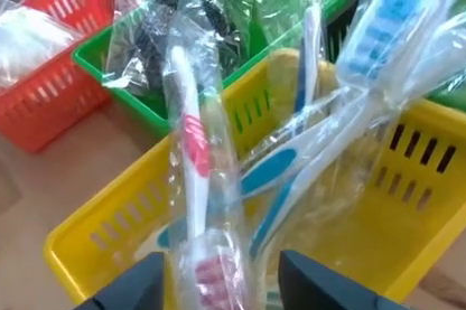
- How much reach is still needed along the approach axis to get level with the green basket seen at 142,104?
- 3.9 inches
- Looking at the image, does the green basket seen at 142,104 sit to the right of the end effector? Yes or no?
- No
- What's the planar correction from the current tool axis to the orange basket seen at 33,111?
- 4.8 inches left, then 1.0 inches up
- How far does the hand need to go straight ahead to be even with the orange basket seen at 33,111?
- 6.3 inches
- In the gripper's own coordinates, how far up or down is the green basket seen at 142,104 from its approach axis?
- 1.4 inches up
